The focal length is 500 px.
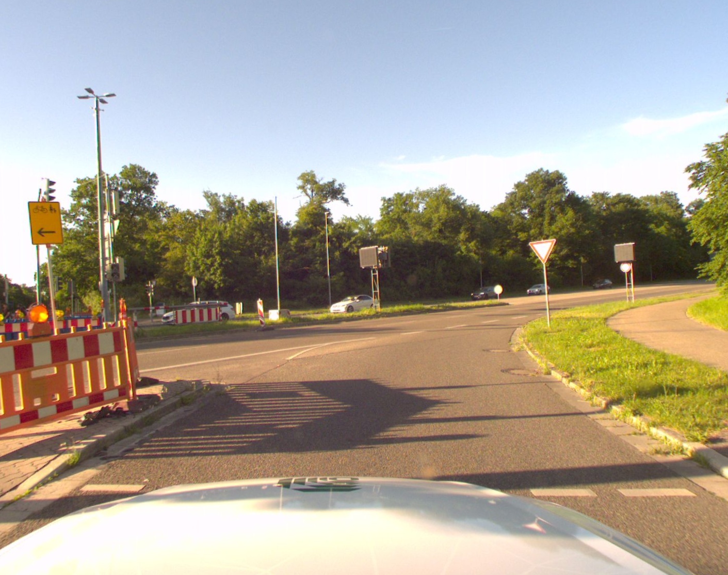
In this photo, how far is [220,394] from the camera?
7.32m

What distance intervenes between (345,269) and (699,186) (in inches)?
1605

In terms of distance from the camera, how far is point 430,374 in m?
8.96

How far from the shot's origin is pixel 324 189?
75.7 metres

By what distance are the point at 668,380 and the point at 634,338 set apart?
19.9 ft

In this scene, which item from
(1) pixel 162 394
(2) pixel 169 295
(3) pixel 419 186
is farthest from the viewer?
(3) pixel 419 186

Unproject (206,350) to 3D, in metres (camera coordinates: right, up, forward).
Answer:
(-4.49, -1.74, 13.63)

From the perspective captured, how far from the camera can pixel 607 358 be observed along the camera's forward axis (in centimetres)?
928

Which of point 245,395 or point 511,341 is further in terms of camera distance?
point 511,341

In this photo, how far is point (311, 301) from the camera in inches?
2109

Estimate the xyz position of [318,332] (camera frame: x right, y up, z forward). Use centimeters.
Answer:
(-187, -169, 1898)

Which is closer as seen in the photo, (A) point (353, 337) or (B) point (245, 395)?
(B) point (245, 395)

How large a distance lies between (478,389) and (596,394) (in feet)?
5.05

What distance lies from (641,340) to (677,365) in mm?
4170

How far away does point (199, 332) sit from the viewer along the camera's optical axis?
1918 centimetres

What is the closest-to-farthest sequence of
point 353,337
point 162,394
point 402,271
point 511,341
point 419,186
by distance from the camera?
point 162,394 < point 511,341 < point 353,337 < point 402,271 < point 419,186

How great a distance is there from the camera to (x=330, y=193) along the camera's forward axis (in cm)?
7524

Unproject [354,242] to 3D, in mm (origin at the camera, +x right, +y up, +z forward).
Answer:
(-1633, 5523, 62805)

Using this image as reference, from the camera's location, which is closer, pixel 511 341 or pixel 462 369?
pixel 462 369

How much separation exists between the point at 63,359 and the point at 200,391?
2.29m

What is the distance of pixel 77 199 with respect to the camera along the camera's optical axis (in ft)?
194

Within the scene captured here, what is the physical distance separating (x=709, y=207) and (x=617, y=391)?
851 inches

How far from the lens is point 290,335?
17.7 meters
